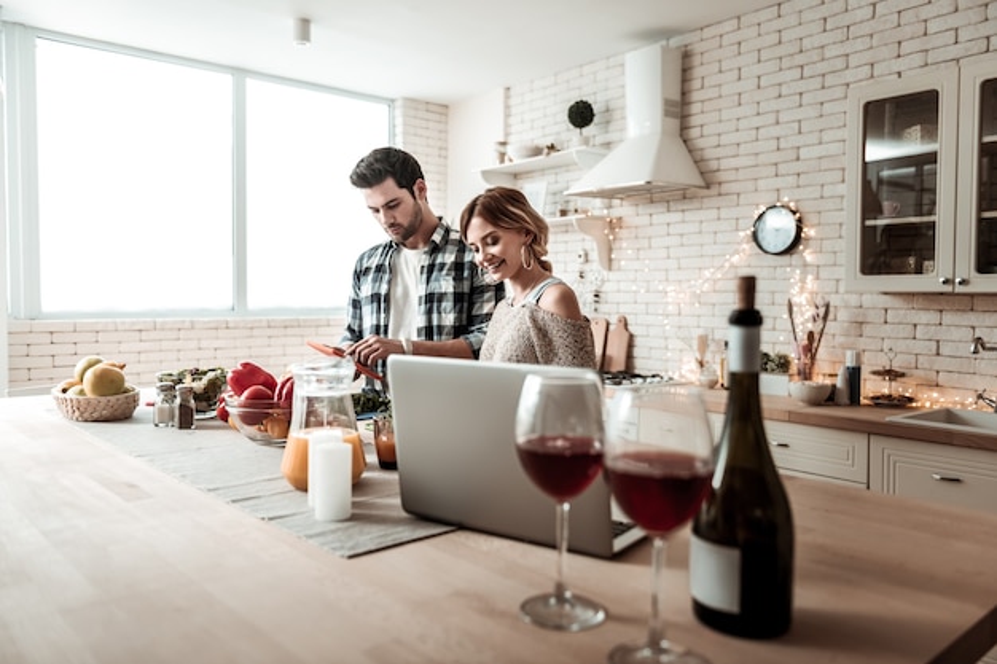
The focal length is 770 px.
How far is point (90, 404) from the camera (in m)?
2.01
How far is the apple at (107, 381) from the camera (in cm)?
201.2
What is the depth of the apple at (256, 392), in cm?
164.1
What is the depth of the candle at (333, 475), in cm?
111.2
